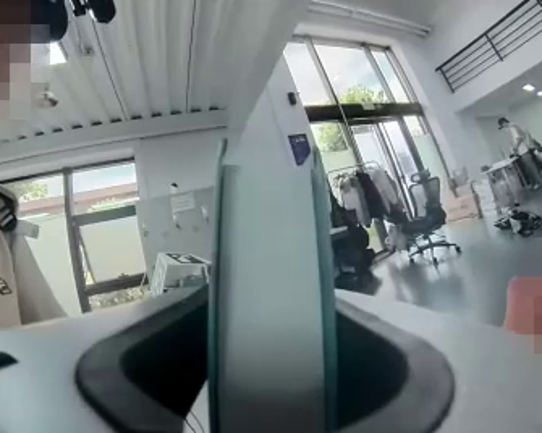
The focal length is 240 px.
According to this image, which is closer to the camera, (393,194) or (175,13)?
(175,13)

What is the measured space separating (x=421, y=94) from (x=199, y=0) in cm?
557.6

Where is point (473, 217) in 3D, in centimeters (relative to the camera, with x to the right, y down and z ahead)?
(379.5, 16.9, 391.2)

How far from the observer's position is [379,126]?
14.528 feet

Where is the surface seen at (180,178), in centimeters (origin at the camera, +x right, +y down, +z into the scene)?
(-107.1, -42.8, 274.0)

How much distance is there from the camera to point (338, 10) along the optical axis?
12.462 feet

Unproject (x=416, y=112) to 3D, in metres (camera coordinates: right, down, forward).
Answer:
(3.457, -2.311, 4.878)

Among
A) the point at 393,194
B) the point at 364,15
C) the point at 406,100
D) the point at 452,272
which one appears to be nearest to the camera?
the point at 452,272

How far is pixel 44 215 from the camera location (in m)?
2.457

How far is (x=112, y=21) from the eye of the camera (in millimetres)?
1172

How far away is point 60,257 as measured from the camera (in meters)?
2.516

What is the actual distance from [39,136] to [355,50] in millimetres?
6126

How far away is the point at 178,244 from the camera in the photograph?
225.9 cm

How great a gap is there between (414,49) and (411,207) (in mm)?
4737

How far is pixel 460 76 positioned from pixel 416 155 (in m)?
2.847

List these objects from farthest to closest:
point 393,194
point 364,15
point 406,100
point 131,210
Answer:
1. point 406,100
2. point 364,15
3. point 393,194
4. point 131,210

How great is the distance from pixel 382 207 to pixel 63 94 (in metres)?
4.114

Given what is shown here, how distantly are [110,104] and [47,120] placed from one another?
78.4 cm

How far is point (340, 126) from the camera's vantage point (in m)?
4.072

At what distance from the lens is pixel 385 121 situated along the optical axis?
453.2cm

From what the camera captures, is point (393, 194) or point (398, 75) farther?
point (398, 75)

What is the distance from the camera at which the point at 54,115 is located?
190.9cm

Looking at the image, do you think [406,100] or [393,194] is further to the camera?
[406,100]
